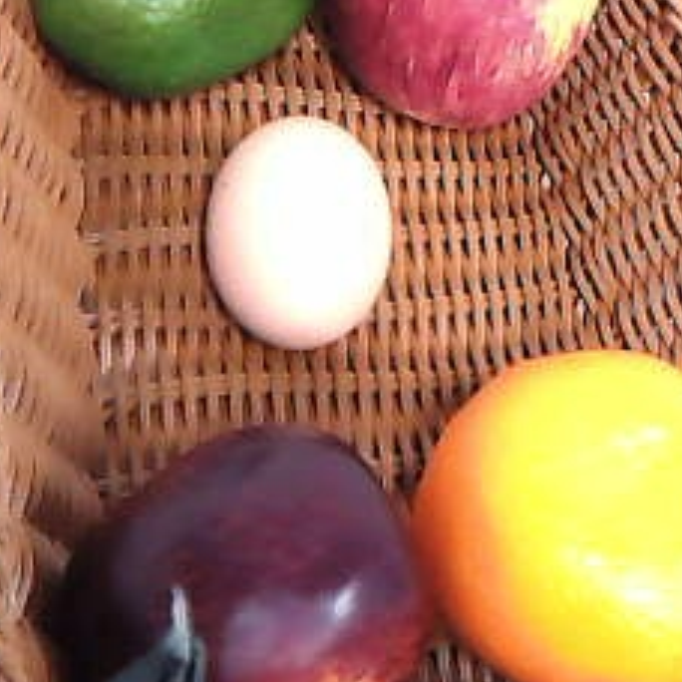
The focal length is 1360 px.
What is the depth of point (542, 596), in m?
0.27
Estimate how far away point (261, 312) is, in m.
0.31
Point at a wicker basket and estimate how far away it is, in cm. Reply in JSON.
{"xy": [617, 216], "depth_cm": 36.4}
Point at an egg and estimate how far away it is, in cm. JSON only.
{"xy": [297, 201], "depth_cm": 31.0}
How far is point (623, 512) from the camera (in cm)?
26.8
